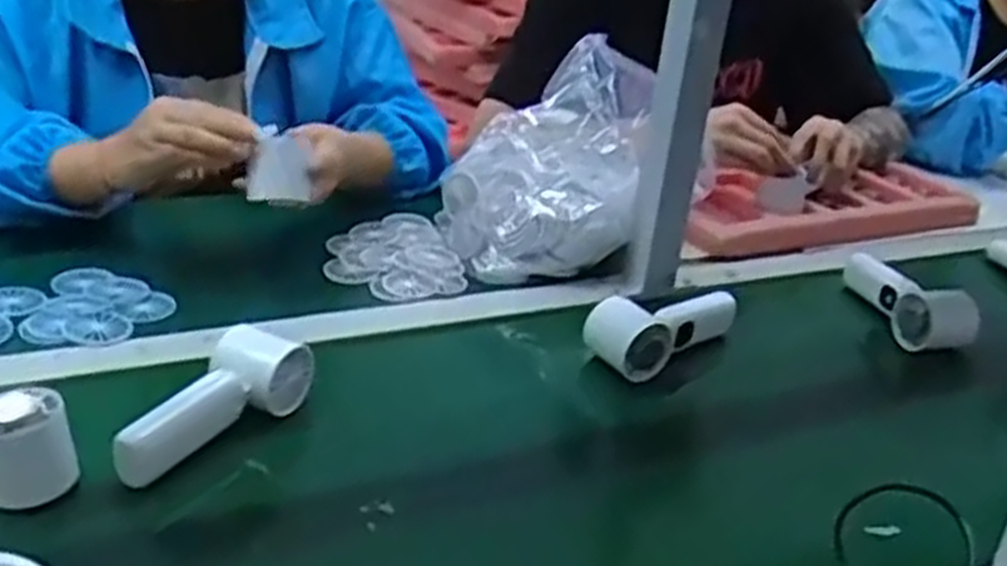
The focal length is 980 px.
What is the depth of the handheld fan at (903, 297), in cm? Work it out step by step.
Opposite edges: (842, 279), (979, 330)
Actual span ≈ 13.8 cm
Span in the image = √((979 − 842)² + (330 − 279)²) = 146 px
Depth = focal length × actual span / span in the image = 980 × 13.8 / 146 = 92.6 cm
